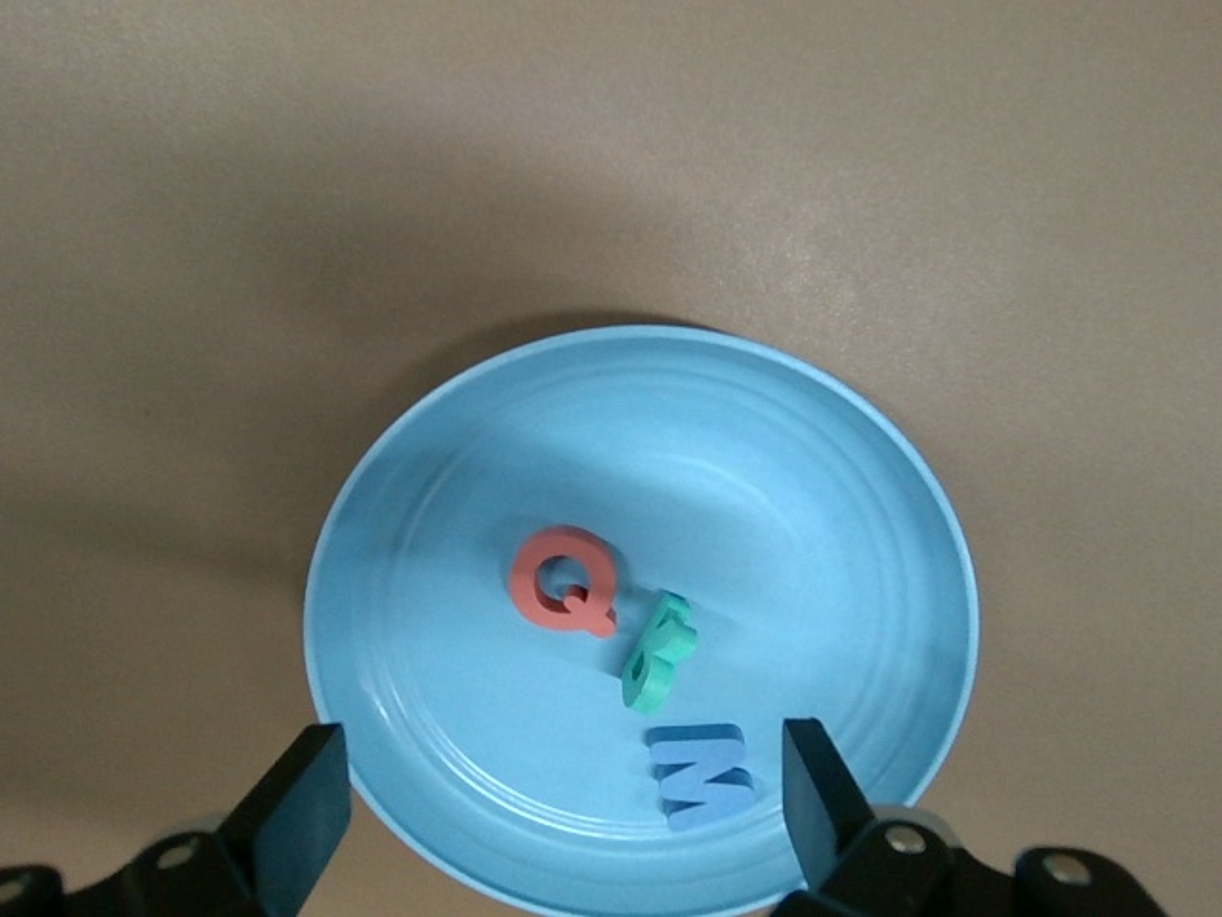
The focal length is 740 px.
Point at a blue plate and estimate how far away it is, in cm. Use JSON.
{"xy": [749, 488], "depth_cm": 22.2}
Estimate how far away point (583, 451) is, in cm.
21.8
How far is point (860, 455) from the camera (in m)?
0.21
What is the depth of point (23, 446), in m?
0.22
